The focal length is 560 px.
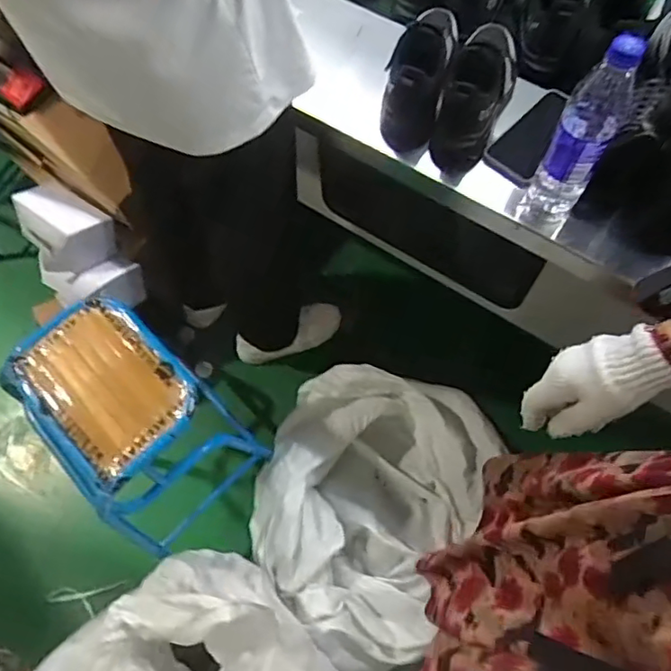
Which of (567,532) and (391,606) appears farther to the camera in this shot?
(391,606)

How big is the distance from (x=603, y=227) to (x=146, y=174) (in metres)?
0.851

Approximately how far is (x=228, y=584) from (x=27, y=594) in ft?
1.655

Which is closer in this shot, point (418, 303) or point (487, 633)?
point (487, 633)

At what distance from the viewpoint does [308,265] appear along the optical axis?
1.419m

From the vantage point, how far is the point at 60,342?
948 millimetres

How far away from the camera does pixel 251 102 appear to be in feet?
2.171

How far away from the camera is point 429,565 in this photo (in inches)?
39.29

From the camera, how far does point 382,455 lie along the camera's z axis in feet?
4.201

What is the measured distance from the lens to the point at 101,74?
612mm

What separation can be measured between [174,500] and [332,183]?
0.786m

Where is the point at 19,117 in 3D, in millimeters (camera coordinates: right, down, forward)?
(-649, -447, 1151)

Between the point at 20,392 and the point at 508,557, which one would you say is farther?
the point at 20,392

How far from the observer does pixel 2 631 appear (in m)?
1.163

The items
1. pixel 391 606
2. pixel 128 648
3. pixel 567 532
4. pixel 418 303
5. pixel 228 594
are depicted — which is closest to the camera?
pixel 567 532

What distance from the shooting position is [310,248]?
1389 mm

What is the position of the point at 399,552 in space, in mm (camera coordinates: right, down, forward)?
(133, 451, 1164)

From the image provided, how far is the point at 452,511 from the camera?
1.211m

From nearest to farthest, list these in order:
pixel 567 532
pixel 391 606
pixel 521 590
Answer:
pixel 567 532
pixel 521 590
pixel 391 606

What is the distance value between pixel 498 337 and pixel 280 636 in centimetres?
94.4

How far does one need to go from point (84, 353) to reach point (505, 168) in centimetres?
72.4

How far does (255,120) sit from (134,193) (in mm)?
565

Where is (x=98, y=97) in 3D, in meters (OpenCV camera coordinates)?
(-0.278, -0.280, 0.659)
